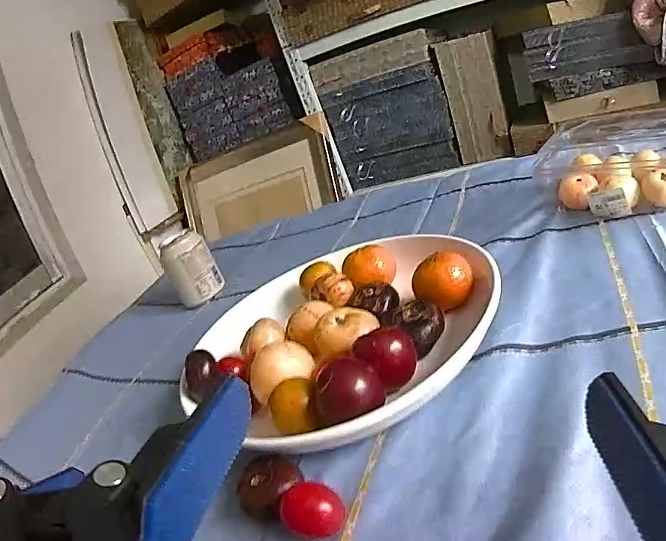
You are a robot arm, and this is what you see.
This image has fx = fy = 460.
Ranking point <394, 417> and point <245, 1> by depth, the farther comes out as point <245, 1>.
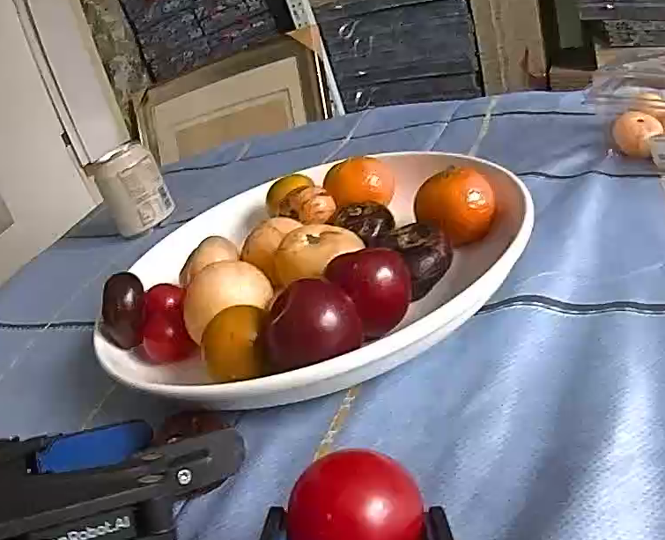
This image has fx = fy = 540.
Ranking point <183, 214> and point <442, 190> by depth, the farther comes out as point <183, 214>.
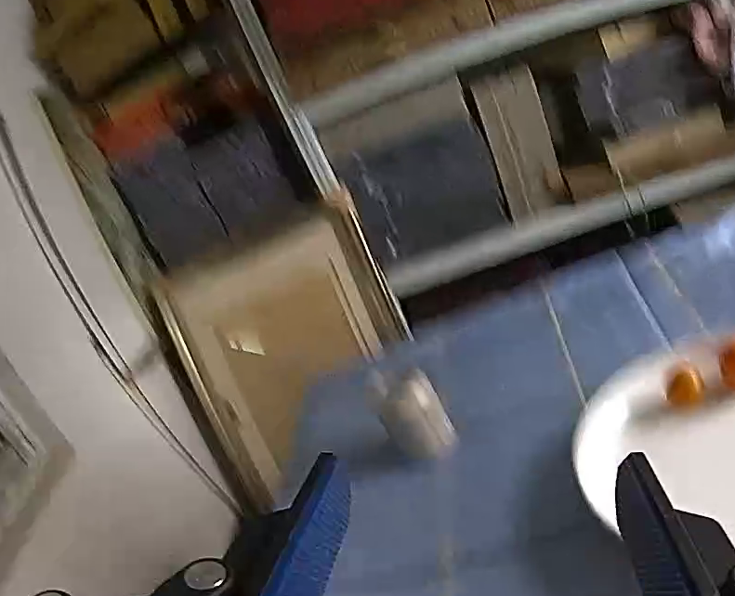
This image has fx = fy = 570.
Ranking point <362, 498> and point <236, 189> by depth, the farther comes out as point <236, 189>.
